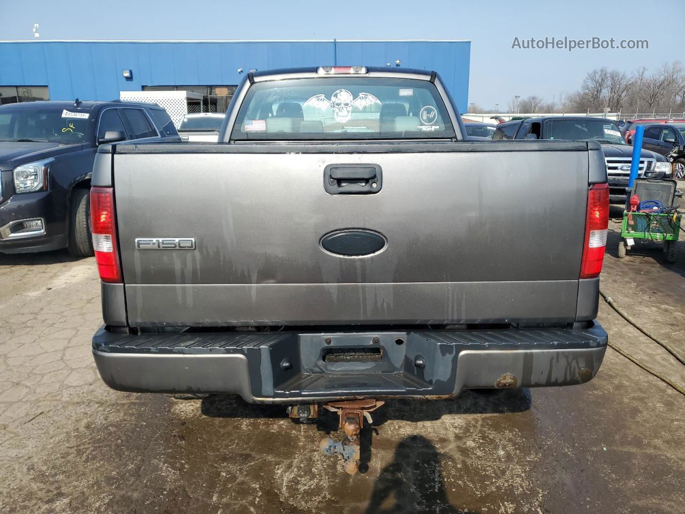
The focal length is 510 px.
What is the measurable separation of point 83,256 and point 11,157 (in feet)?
5.15

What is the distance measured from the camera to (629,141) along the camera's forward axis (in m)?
13.8

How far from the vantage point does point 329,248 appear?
2.22 m

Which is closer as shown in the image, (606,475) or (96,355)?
(96,355)

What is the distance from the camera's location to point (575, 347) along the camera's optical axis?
2.23 meters

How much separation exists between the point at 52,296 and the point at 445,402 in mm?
4363

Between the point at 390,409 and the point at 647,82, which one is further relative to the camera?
the point at 647,82

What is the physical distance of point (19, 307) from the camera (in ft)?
17.1

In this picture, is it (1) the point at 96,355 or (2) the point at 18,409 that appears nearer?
(1) the point at 96,355

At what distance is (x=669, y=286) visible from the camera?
19.8 feet

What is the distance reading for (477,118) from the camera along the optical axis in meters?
45.1

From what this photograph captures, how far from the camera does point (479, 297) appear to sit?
90.8 inches

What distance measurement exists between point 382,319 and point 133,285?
1.11m

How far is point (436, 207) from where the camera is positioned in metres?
2.20

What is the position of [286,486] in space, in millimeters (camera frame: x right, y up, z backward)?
(-287, -1170, -2611)

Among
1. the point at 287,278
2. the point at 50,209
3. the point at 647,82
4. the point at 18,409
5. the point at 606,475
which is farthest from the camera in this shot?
the point at 647,82

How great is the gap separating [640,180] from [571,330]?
240 inches

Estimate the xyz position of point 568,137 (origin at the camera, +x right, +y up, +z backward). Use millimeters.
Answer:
(4563, 2414, -10352)

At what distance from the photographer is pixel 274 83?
12.1 ft

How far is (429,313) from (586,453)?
1400 millimetres

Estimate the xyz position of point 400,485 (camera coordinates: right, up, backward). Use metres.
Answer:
(0.29, -1.16, -2.60)

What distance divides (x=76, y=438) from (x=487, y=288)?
2501 mm

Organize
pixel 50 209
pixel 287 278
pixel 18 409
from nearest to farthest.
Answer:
pixel 287 278
pixel 18 409
pixel 50 209
